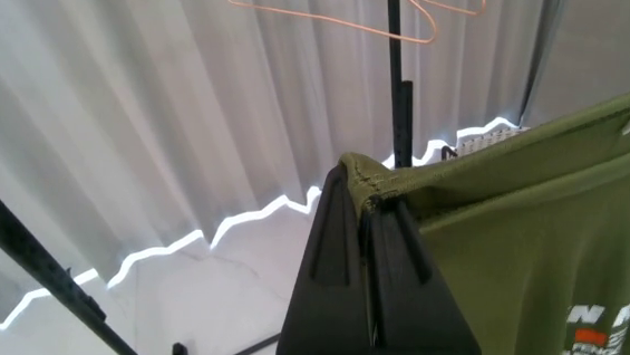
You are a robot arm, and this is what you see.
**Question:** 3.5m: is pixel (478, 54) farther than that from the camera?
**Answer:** no

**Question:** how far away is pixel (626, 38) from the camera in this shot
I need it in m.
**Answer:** 1.14

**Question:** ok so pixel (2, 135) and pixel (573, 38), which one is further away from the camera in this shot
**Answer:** pixel (573, 38)

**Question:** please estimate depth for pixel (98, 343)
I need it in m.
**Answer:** 1.23

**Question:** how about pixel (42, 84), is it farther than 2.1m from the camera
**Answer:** no

